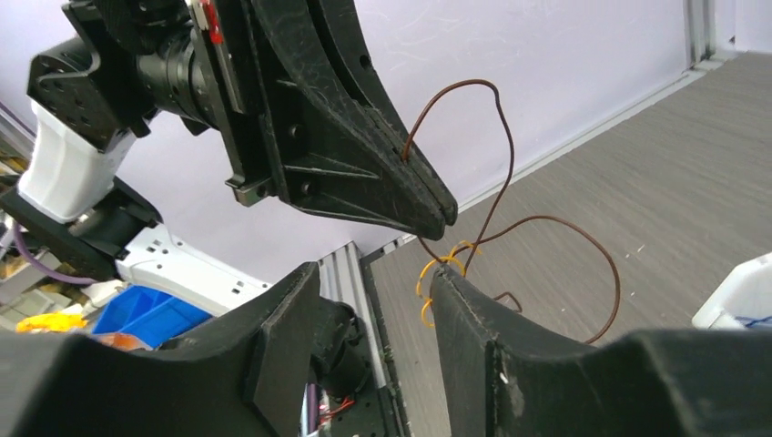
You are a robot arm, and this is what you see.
Query: How far in front of the end effector tip, along its axis, is the white bin at column 736, row 309, in cm?
Result: ~7.3 centimeters
Query: For alignment with the white bin at column 736, row 309, is a rightward move of the end effector required?
Result: yes
